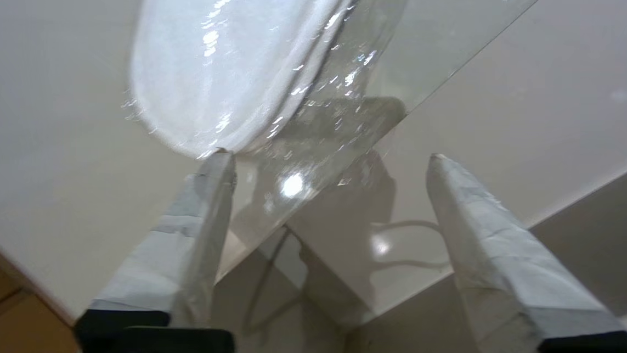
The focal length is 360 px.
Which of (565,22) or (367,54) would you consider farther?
(565,22)

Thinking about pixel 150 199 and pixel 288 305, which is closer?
pixel 150 199

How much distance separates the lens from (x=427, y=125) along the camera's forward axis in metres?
0.398

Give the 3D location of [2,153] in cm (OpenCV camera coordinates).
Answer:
(-24.2, -1.8, 26.4)

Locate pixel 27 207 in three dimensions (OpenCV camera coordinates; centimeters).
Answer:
(-23.5, 2.6, 27.9)

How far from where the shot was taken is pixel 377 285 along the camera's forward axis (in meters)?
0.487

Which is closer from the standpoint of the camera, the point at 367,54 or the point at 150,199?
the point at 367,54

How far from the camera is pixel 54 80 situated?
0.232 m

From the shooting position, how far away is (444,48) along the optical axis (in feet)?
0.583

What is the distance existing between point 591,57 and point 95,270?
48.5 centimetres

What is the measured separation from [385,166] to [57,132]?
32.4 cm

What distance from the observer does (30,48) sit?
0.226m

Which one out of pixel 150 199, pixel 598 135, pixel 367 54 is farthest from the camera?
pixel 598 135

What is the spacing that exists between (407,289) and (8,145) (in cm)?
45.3

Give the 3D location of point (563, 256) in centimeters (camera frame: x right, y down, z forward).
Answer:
(24.2, 7.8, 35.0)

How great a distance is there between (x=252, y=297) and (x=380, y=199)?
201 millimetres

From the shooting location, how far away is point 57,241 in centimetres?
28.6

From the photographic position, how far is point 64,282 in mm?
300

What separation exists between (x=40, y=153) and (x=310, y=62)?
22.0cm

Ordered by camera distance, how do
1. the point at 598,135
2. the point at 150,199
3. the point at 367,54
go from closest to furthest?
the point at 367,54 < the point at 150,199 < the point at 598,135

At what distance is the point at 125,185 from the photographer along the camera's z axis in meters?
0.251

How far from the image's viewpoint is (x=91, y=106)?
233mm

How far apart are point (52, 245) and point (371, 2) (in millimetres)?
308
